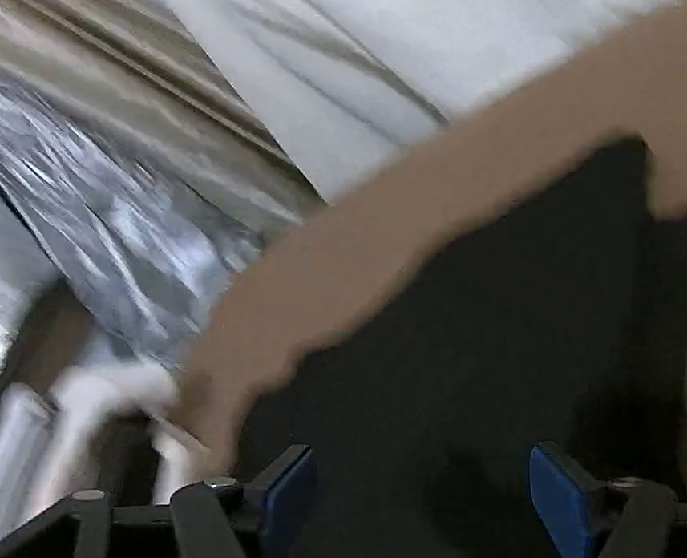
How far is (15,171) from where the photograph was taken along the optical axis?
1.267 meters

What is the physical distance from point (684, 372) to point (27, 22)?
149.7 centimetres

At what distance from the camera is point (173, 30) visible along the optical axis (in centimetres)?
134.5

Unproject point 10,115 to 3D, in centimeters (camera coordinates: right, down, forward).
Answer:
(-79.1, -39.3, 121.8)

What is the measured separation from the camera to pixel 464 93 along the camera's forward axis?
0.675 meters

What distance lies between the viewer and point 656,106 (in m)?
0.301

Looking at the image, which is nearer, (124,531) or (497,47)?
(124,531)

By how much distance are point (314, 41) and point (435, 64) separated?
0.731ft

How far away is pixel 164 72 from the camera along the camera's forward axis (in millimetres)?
1319

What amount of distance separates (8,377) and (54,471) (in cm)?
63.3

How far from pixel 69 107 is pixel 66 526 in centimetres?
138.6

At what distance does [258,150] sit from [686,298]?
1.227m

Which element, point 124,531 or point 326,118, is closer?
point 124,531

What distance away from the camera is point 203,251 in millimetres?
1355

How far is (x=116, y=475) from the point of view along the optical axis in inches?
24.21

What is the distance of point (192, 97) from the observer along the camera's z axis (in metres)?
1.335

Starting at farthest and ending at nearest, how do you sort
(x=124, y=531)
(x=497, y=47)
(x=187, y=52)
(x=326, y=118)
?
(x=187, y=52) → (x=326, y=118) → (x=497, y=47) → (x=124, y=531)

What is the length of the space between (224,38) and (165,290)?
2.002 feet

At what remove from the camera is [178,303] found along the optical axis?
1.329 metres

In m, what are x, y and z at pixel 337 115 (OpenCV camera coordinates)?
(-0.015, -0.268, 0.958)

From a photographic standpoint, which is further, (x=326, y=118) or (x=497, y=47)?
(x=326, y=118)

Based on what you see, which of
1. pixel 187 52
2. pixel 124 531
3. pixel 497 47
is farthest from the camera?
pixel 187 52

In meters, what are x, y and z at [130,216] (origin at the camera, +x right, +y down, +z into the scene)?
(-0.492, -0.149, 1.314)
